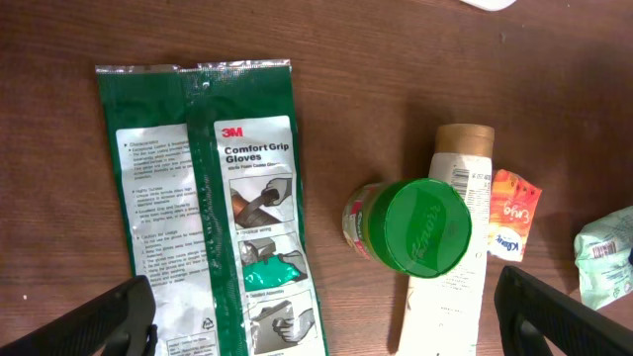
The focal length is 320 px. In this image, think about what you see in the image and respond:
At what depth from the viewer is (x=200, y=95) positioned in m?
0.248

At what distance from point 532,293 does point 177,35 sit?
289mm

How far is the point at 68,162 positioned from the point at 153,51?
10.6 cm

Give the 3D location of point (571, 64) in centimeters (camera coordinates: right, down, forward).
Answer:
(29.4, -13.2, 36.7)

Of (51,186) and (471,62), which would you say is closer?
(51,186)

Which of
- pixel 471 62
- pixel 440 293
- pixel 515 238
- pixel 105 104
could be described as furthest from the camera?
pixel 471 62

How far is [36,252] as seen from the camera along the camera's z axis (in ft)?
0.741

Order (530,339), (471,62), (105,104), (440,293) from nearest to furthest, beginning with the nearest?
(530,339)
(105,104)
(440,293)
(471,62)

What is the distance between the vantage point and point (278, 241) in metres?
0.250

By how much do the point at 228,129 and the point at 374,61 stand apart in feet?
0.500

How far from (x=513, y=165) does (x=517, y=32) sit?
0.491 feet

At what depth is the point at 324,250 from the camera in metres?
0.279

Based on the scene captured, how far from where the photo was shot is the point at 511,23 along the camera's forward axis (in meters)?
0.350

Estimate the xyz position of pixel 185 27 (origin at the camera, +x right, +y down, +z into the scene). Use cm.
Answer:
(-10.9, -12.5, 26.4)

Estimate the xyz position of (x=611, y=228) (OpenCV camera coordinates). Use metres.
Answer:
(0.297, 0.051, 0.320)

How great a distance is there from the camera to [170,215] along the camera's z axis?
238 millimetres

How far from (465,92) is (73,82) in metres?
0.348

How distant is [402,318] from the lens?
0.292 m

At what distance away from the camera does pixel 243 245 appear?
0.805 feet

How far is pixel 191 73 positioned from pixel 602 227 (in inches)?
16.18

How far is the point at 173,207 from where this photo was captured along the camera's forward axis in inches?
9.41

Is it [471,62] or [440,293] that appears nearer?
[440,293]

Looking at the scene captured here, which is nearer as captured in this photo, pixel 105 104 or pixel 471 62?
pixel 105 104
